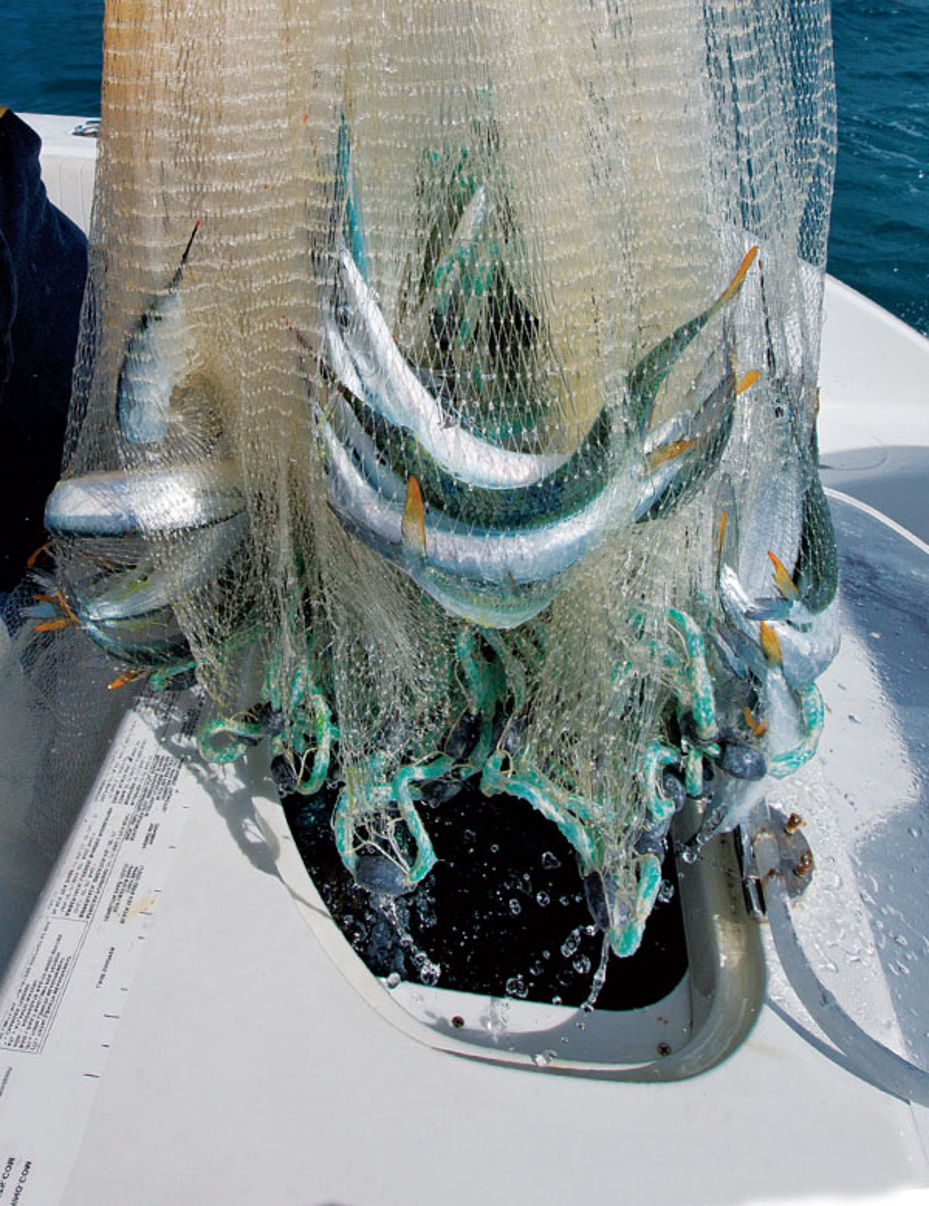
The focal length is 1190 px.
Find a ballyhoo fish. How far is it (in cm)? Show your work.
Position in the image: (452, 438)
Endpoints: (347, 395), (641, 435)
Size in the image = √((641 - 347)² + (435 - 395)²) = 297 px
Real size ≈ 18.1 cm
Depth = focal length × real size / size in the image = 1190 × 18.1 / 297 = 72.5 cm
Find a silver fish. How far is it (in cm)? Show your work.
Position in the image: (476, 541)
Endpoints: (333, 507), (627, 522)
Size in the image = √((627 - 333)² + (522 - 507)²) = 294 px
Real size ≈ 17.9 cm
Depth = focal length × real size / size in the image = 1190 × 17.9 / 294 = 72.5 cm
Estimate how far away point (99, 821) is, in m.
0.972
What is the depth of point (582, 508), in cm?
71.8
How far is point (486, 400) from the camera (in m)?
0.762
